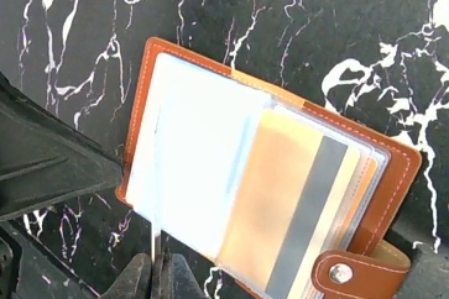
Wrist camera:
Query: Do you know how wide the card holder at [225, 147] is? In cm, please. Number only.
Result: 9.7
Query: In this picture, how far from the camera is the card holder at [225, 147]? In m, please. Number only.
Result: 0.249
